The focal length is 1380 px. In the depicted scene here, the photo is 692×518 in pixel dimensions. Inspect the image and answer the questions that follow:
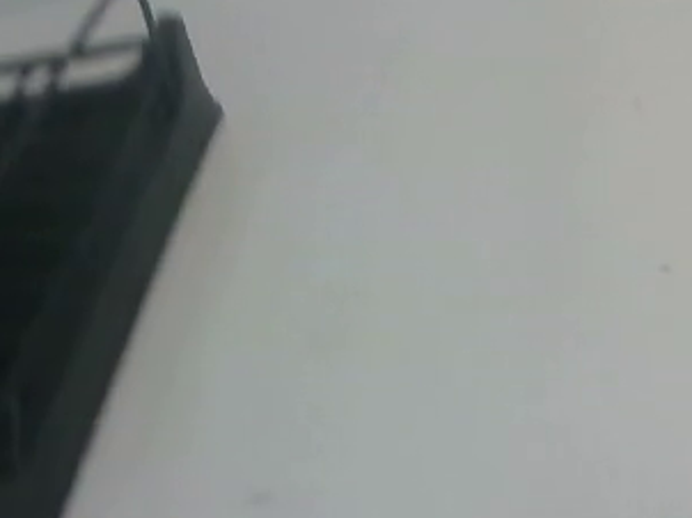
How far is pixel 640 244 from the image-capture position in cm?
44.4

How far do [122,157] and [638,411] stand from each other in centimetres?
22.4

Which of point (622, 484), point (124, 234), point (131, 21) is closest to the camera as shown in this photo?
point (622, 484)

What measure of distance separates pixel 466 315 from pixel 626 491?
98 millimetres

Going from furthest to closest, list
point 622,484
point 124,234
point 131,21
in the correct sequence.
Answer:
point 131,21 → point 124,234 → point 622,484

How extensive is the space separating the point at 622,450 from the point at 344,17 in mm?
347

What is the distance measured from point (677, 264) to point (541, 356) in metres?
0.05

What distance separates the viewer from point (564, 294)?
0.43 meters

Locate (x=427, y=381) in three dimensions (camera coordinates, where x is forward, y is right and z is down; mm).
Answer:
(413, 24, 36)

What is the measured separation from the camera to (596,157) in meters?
0.50

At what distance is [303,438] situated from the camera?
0.40 meters

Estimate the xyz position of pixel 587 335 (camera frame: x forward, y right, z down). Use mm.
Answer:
(412, 70, 23)

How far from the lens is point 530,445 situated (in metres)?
0.38

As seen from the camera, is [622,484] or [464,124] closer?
[622,484]

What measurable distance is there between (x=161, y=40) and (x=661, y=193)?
0.22m

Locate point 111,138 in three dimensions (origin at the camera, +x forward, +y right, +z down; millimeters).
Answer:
(530, -90, -47)

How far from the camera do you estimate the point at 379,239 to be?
0.49 metres

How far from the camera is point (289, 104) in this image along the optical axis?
1.970 ft

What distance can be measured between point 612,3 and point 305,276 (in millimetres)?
202

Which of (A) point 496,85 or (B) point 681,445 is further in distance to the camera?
(A) point 496,85

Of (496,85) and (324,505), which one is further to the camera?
(496,85)

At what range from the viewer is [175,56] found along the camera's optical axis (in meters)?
0.58

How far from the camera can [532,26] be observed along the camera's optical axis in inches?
23.61
